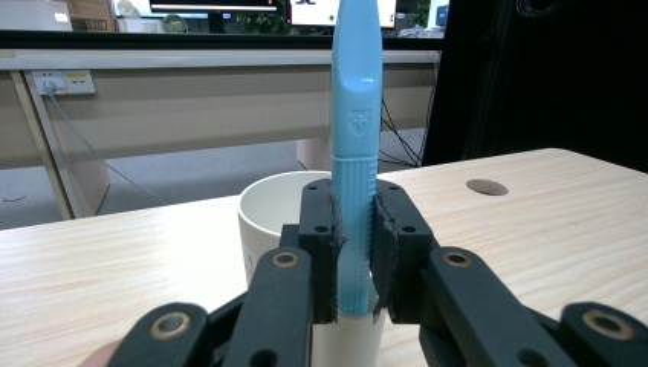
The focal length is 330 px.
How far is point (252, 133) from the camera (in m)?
1.567
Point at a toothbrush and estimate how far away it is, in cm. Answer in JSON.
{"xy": [356, 87], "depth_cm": 8.2}
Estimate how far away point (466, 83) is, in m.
1.333
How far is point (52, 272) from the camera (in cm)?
26.3
